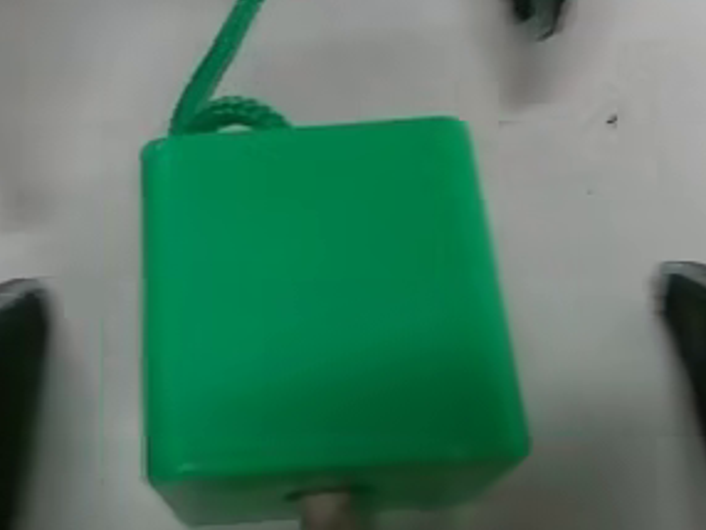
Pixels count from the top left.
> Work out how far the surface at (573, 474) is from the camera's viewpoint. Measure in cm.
9.8 centimeters
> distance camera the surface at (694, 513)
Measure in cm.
9.8 centimeters
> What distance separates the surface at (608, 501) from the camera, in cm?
9.8 centimeters
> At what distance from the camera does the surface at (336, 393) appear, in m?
0.076 meters
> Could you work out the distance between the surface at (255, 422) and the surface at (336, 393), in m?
0.007 meters
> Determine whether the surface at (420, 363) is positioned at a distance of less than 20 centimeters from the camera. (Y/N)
Y
